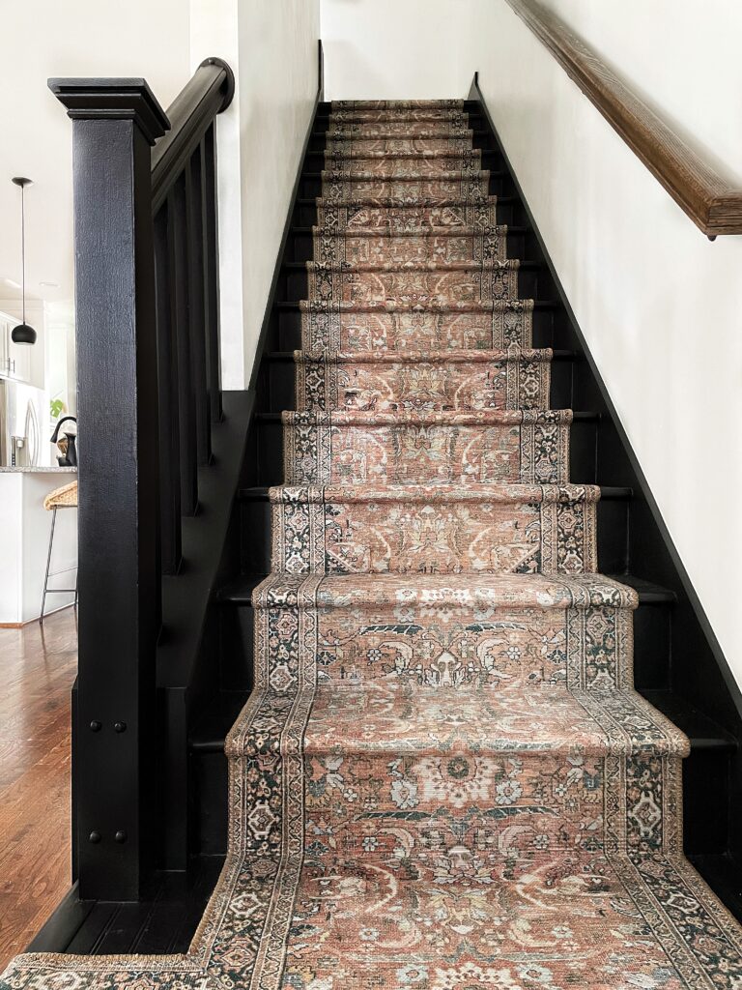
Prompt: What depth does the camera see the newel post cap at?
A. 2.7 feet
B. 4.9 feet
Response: B. 4.9 feet

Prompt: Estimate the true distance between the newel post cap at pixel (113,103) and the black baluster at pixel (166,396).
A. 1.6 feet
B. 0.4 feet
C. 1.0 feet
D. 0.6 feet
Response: A. 1.6 feet

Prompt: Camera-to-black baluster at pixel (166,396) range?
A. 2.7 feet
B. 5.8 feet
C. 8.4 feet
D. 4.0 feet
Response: B. 5.8 feet

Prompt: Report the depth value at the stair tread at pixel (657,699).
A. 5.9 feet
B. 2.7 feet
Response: A. 5.9 feet

